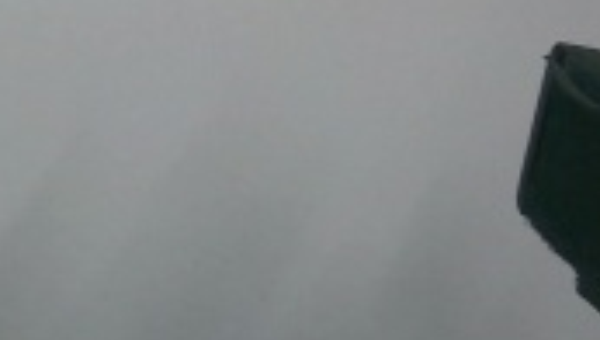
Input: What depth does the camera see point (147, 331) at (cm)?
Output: 14.7 cm.
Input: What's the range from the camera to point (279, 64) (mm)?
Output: 190 mm.
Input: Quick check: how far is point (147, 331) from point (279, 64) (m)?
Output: 0.076 m.
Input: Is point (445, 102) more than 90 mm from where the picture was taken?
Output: Yes.
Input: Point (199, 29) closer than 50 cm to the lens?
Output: Yes.
